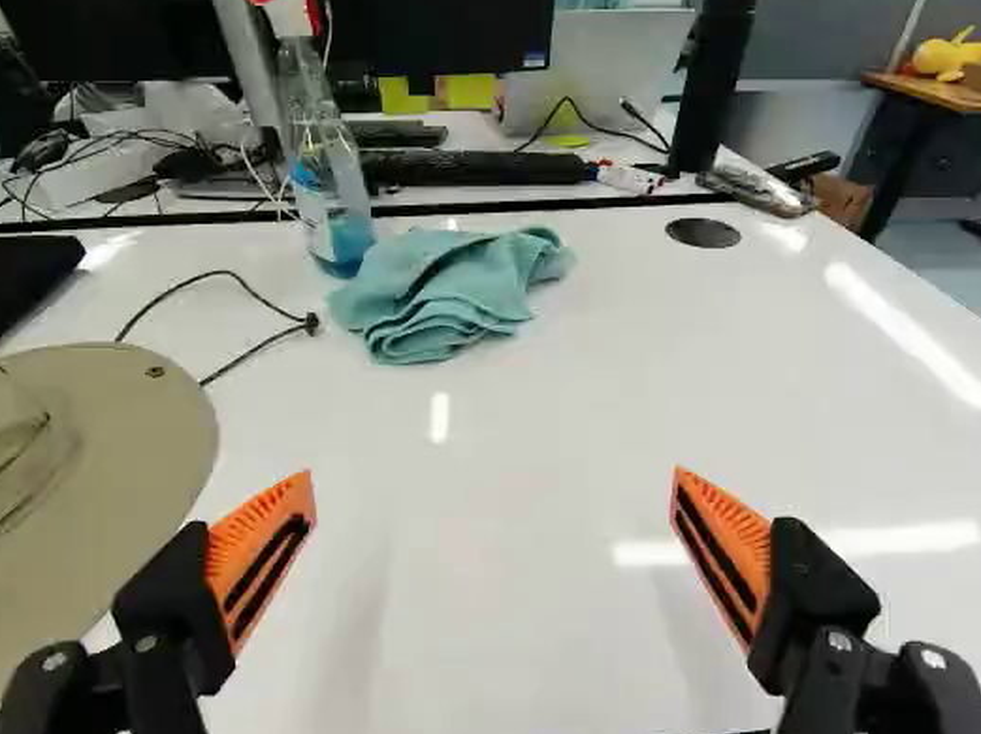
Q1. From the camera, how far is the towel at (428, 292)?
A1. About 390 mm.

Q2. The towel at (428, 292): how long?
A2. About 189 mm.

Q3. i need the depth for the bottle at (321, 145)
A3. About 421 mm.

